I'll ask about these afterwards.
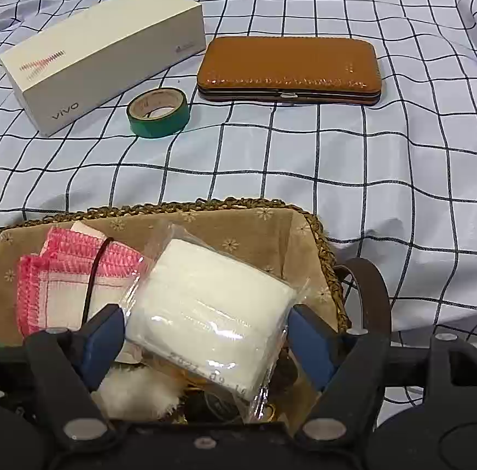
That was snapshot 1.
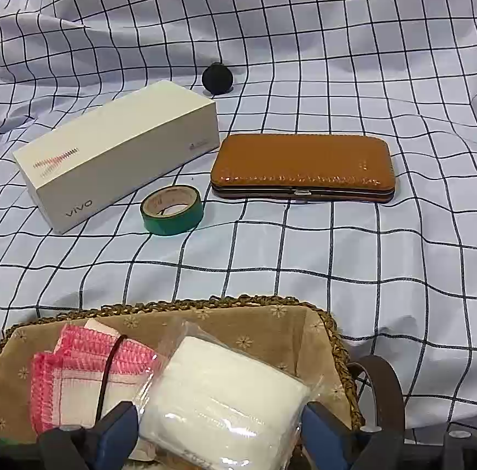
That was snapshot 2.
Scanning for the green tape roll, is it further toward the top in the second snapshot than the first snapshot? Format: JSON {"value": "no"}
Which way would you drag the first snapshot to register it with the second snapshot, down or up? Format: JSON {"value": "down"}
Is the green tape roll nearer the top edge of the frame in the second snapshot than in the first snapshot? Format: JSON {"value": "no"}
